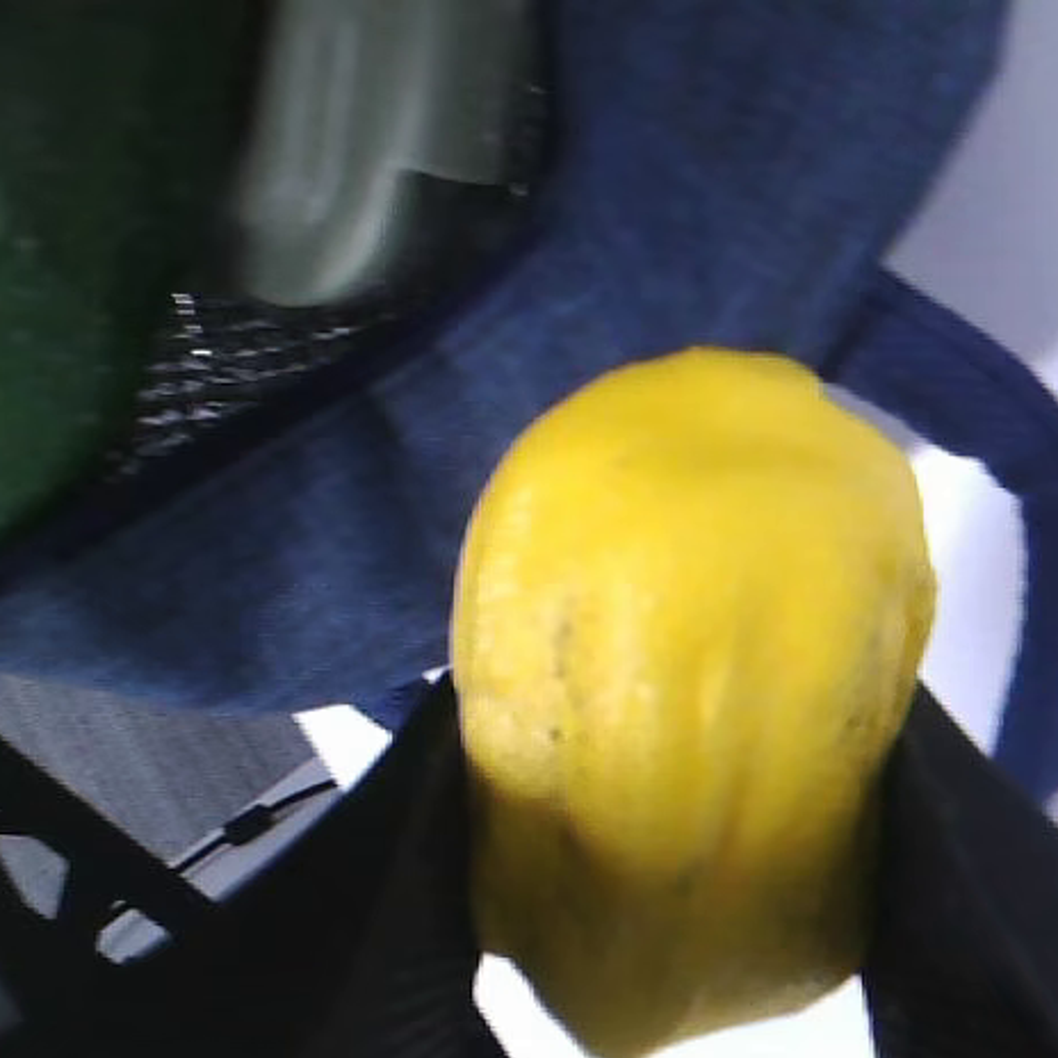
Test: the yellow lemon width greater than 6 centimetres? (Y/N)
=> N
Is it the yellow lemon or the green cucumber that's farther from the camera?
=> green cucumber
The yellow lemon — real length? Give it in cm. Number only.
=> 6.4
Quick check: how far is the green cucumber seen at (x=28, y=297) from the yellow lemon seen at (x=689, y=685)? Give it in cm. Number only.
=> 9.8
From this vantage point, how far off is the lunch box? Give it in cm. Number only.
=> 15.2
